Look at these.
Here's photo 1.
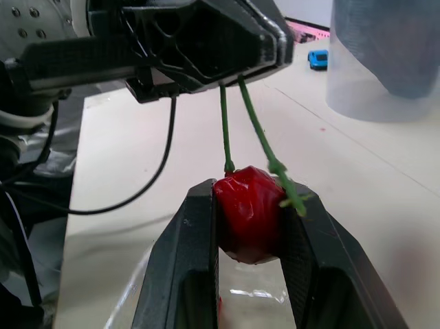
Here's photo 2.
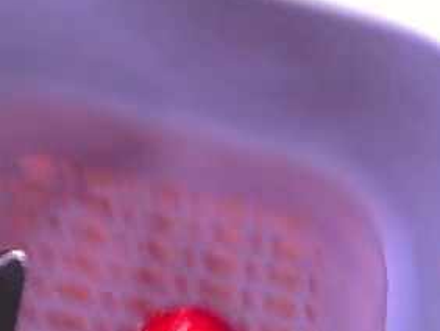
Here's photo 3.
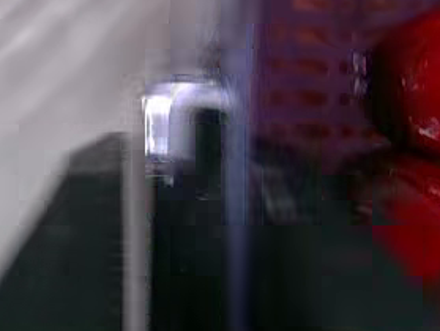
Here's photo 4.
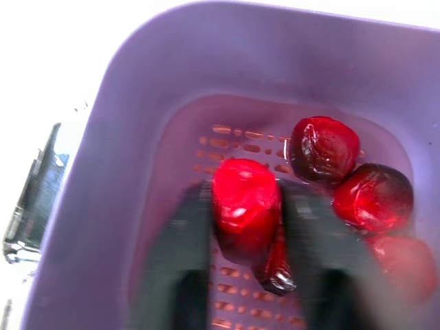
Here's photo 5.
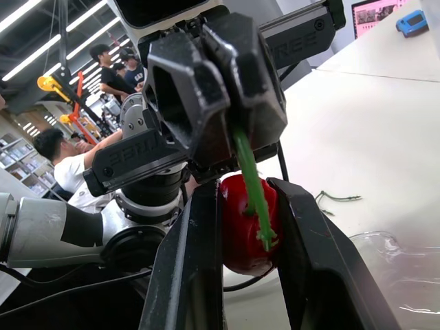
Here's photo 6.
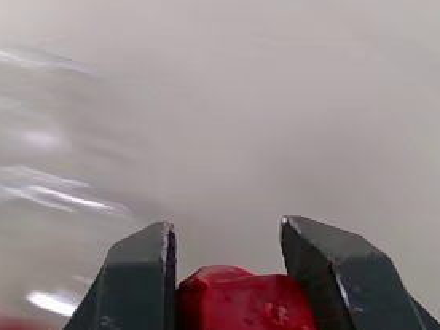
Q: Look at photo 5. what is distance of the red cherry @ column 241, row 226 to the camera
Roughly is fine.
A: 7 cm.
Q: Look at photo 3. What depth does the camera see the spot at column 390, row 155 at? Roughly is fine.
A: 14 cm.
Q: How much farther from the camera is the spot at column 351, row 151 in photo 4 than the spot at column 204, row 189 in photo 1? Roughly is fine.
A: 4 cm.
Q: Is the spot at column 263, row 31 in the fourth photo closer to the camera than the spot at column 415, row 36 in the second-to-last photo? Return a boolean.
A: True
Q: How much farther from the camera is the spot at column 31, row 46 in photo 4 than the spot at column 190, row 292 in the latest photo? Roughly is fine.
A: 11 cm.
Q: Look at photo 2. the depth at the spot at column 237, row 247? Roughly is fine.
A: 16 cm.
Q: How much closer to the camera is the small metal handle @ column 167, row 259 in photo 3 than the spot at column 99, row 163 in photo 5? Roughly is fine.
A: 11 cm.
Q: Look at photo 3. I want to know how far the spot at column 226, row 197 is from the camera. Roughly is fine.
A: 8 cm.
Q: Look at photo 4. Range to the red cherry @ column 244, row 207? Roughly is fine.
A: 8 cm.
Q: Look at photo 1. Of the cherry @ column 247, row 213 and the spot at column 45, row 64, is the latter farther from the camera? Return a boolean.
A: True
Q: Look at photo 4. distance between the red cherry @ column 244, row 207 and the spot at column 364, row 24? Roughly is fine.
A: 7 cm.
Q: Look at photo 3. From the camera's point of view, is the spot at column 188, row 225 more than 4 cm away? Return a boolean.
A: True
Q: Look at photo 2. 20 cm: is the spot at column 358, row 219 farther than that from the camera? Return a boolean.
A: False
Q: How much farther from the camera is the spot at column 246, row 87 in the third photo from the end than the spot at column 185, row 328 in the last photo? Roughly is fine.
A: 5 cm.
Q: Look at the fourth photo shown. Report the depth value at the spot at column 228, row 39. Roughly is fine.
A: 10 cm.
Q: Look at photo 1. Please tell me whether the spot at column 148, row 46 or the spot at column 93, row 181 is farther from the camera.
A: The spot at column 93, row 181.
